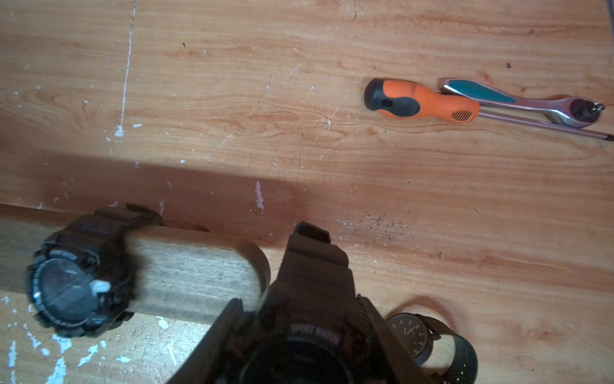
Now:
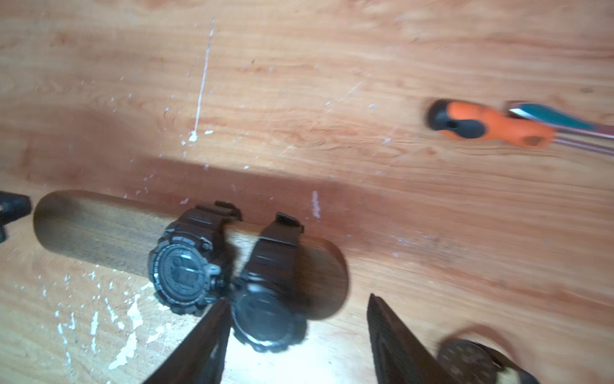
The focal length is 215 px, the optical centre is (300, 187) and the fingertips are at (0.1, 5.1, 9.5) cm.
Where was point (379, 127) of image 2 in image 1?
[321, 110]
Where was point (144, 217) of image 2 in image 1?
[27, 227]
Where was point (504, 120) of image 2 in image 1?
[434, 96]
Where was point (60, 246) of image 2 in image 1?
out of view
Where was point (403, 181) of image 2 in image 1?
[346, 164]
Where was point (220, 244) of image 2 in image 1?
[117, 254]
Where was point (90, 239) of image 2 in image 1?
out of view
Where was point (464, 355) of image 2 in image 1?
[405, 328]
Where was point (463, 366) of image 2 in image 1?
[406, 338]
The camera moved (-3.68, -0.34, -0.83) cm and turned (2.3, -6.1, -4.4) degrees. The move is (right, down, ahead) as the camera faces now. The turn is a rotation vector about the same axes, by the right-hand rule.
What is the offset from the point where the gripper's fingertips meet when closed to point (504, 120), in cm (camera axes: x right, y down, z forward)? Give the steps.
In image 1: (434, 96)
Lens distortion: small
Without the rotation = (434, 96) rotated by (-2.3, 6.1, 4.4) degrees = (473, 111)
Parallax in x = 473 - 504 = -31 px
Pixels from centre = 473 - 300 = 173 px
Depth = (focal length * move right - pixels from centre * move ahead) / parallax = (215 * (-3.68) - 173 * (-0.83)) / (-31) = (-791.2 - (-143.59)) / (-31) = -647.61 / (-31) = 20.9 cm
Right of the camera ~ 20.0 cm
Down from the camera ~ -6.1 cm
From the fingertips = (right, down, depth) - fingertips = (20.0, -6.1, 20.9) - (0.1, 5.1, 9.5) = (19.9, -11.2, 11.4) cm
Between the fingers? no
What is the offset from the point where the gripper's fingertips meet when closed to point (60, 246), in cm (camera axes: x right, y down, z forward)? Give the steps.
In image 1: out of view, so can't triangulate
Depth ~ 17.2 cm
Right of the camera ~ -19.3 cm
Down from the camera ~ 4.4 cm
From the fingertips = (right, down, depth) - fingertips = (-19.3, 4.4, 17.2) - (0.1, 5.1, 9.5) = (-19.4, -0.7, 7.7) cm
Between the fingers? no
